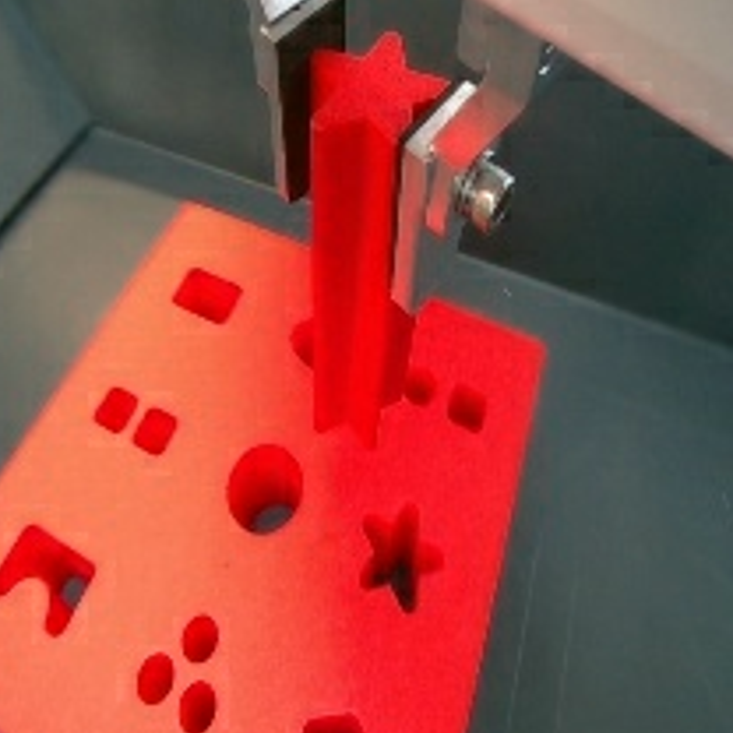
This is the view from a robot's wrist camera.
Operator: Does the camera see the point at (244, 350) from a shorter distance than the point at (12, 58)? Yes or no?
Robot: yes
Operator: Could you tell me how far apart the point at (442, 403) and the point at (12, 58) really are? Report lengths in millimetres.
Robot: approx. 415 millimeters
Operator: Report the depth value at the point at (558, 93). Report lengths in millimetres.
Robot: approx. 319 millimeters
Operator: Find the distance between the point at (54, 403) and the camera. Report lengths in millimetres.
Robot: approx. 278 millimeters
Operator: distance from camera to the point at (294, 491)? Report lengths in millimetres.
Robot: approx. 283 millimeters
Operator: How far is it from the point at (516, 621) over to the point at (558, 93)? Report lengths in millimetres.
Robot: approx. 221 millimeters
Operator: What's the depth to the point at (442, 403)? Report lengths in millimetres.
Robot: approx. 285 millimeters
Operator: The point at (516, 621) — depth? Report lengths in millimetres.
Robot: approx. 287 millimeters
